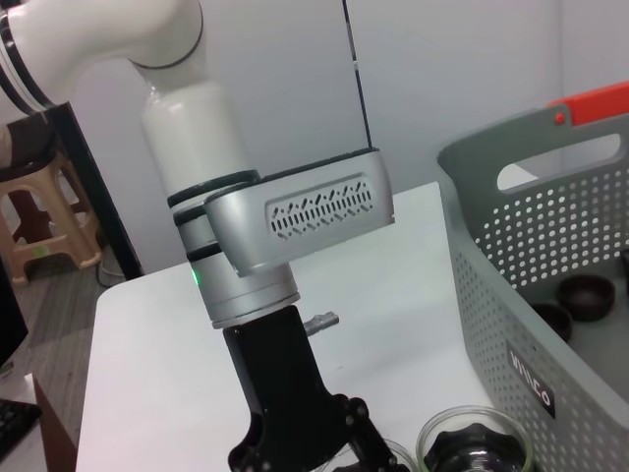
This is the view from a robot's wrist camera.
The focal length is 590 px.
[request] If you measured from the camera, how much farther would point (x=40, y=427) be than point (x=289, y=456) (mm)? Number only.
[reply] 565
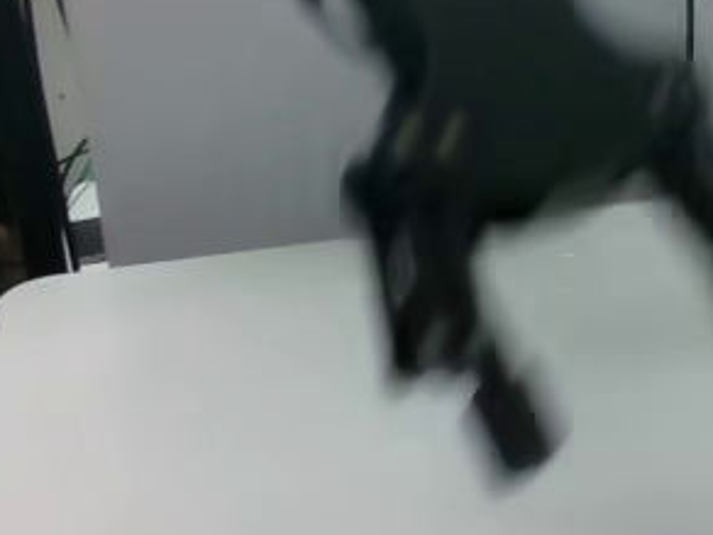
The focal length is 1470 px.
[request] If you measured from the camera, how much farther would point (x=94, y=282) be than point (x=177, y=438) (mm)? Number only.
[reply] 160
